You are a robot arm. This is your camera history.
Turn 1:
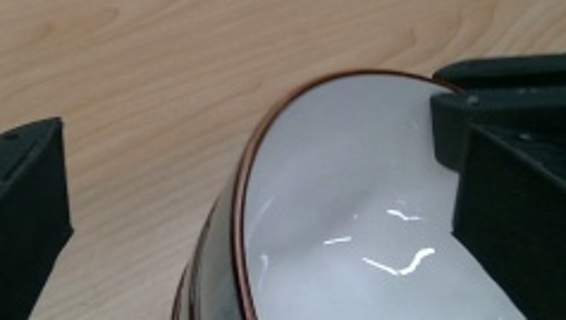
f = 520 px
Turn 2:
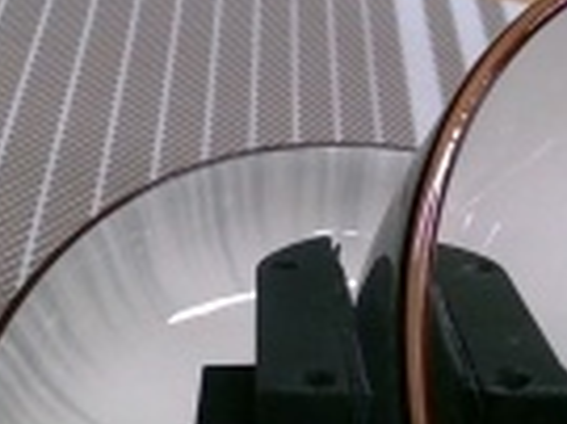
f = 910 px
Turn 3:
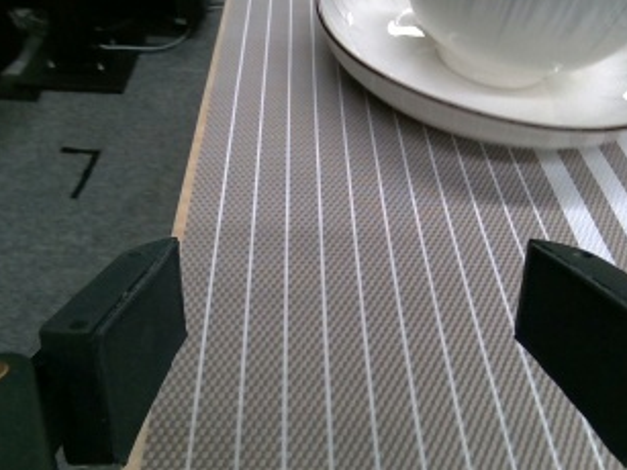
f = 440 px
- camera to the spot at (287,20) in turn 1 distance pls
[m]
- approx. 0.349 metres
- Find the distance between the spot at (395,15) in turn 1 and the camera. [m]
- approx. 0.382 metres
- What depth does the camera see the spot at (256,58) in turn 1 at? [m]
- approx. 0.320 metres
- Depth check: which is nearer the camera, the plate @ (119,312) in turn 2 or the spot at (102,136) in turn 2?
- the plate @ (119,312) in turn 2
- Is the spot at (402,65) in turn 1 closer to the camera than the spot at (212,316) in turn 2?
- nope
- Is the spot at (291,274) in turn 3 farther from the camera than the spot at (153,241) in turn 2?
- nope
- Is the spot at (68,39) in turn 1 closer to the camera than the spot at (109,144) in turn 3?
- yep
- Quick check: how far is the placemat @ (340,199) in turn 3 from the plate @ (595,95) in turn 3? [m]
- approx. 0.153 metres
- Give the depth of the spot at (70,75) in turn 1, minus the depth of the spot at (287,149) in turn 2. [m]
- 0.068 metres
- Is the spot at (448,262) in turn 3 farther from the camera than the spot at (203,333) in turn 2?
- nope
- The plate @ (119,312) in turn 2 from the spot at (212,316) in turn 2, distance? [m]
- approx. 0.023 metres
